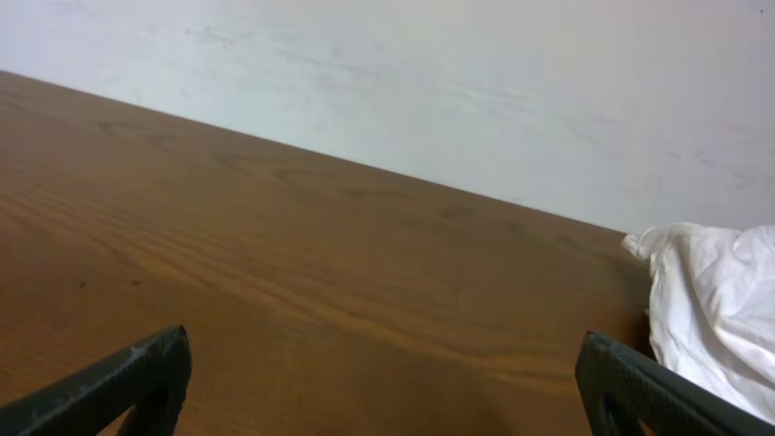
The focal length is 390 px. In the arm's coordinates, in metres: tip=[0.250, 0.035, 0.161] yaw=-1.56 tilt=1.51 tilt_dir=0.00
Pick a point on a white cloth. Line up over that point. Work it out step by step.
White cloth: at (711, 302)
Spot straight below the gripper: below the picture
Offset right in the picture ≈ 0.264 m
Offset up in the picture ≈ 0.165 m
Picture right, in the arm's axes = (cos(yaw), sin(yaw)) = (cos(-1.56), sin(-1.56)) = (0.011, -1.000)
Picture up, in the arm's axes = (-sin(yaw), cos(yaw)) = (1.000, 0.011)
Move = offset right × picture right + offset up × picture up = 0.264 × (0.011, -1.000) + 0.165 × (1.000, 0.011) = (0.168, -0.262) m
Target = tip + move = (0.250, 0.035) + (0.168, -0.262) = (0.418, -0.227) m
Distance to move = √(0.168² + (-0.262)²) = 0.311 m
Lined up to begin with (within 0.02 m)? 0.311 ≥ 0.02, so no
